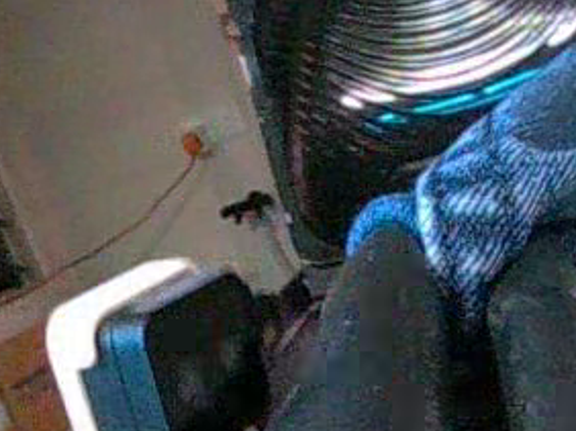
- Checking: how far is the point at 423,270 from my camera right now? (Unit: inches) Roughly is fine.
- 3 inches
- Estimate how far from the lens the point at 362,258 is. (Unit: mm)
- 82 millimetres
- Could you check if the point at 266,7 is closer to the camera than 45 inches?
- yes
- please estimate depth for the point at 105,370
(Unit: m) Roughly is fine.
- 0.17 metres
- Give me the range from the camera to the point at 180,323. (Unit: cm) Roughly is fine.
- 18 centimetres
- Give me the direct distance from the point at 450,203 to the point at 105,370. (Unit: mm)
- 106 millimetres
